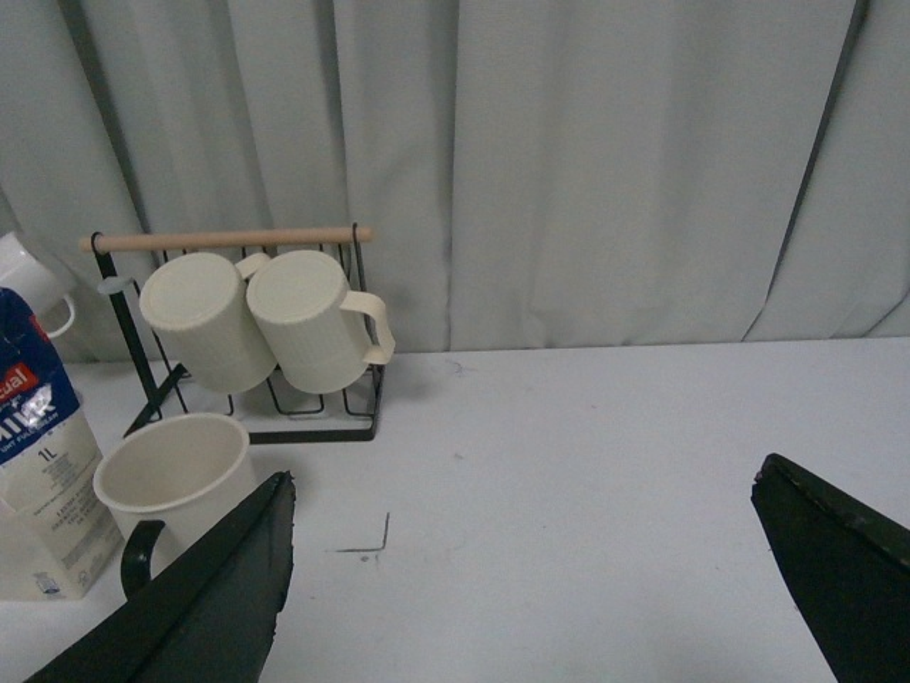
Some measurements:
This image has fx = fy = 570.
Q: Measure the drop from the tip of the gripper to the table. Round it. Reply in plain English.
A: The drop is 0.26 m.
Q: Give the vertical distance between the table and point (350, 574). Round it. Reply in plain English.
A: It's 0.00 m up.
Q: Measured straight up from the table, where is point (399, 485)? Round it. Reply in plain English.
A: Its height is 0.00 m.
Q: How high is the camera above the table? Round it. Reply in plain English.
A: It's 0.33 m up.
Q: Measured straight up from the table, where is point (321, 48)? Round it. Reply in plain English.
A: Its height is 0.31 m.
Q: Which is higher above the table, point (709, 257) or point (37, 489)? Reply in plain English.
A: Point (709, 257) is higher.
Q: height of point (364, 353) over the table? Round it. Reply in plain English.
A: It's 0.09 m up.
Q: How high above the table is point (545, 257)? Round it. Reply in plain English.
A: Its height is 0.12 m.
